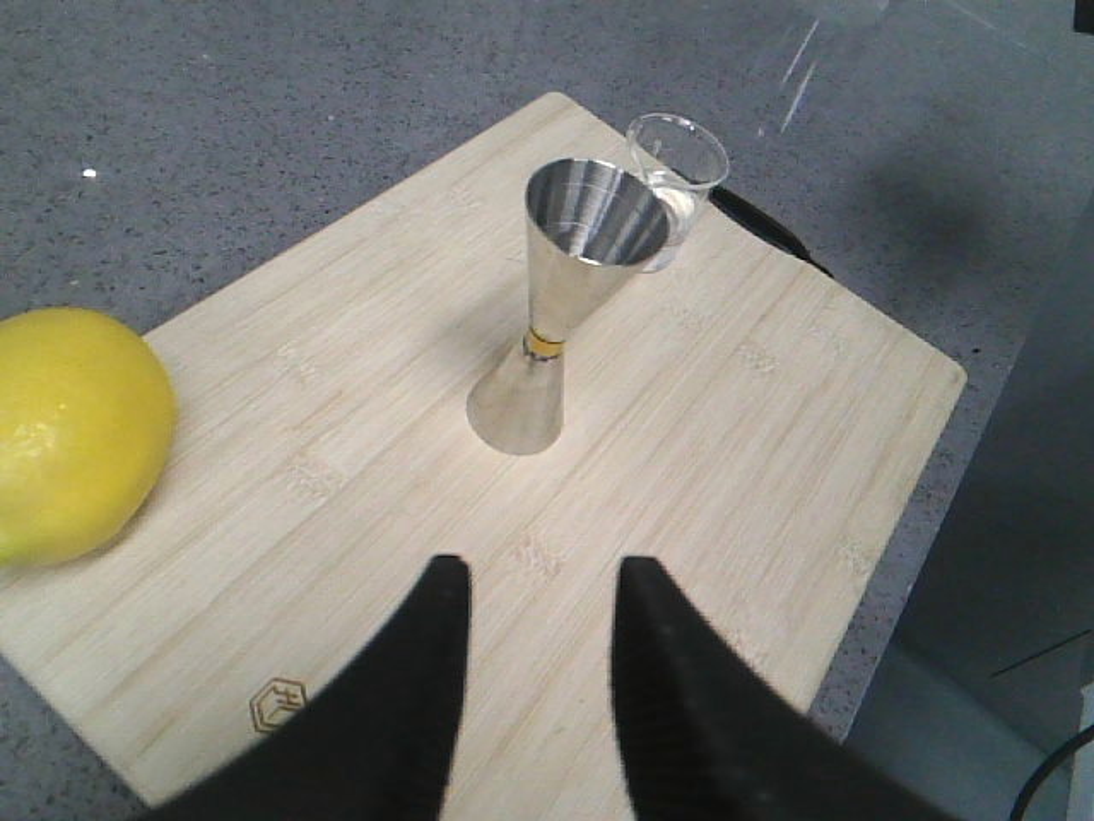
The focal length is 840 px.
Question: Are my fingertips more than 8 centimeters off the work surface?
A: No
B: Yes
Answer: B

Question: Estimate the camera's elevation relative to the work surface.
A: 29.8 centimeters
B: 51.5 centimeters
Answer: A

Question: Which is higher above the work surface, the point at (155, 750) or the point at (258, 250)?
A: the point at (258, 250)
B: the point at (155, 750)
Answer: B

